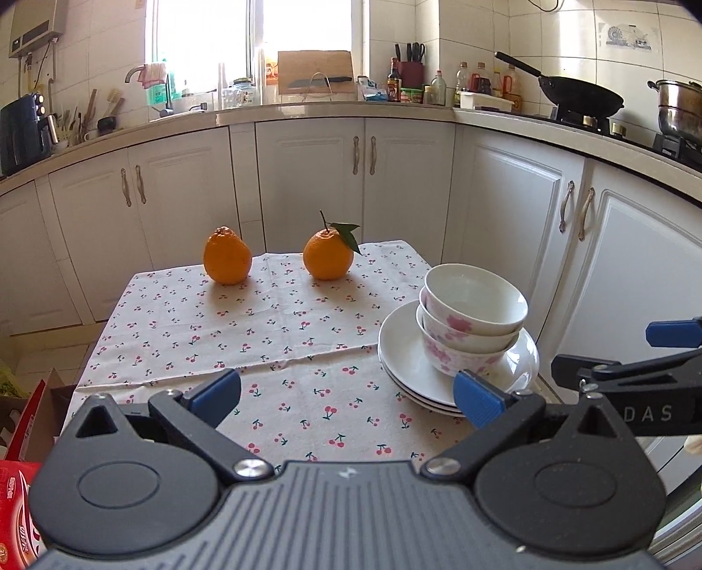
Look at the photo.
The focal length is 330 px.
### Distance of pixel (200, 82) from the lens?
approximately 1225 mm

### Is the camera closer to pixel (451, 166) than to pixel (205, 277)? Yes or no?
no

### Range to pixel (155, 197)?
approximately 982 mm

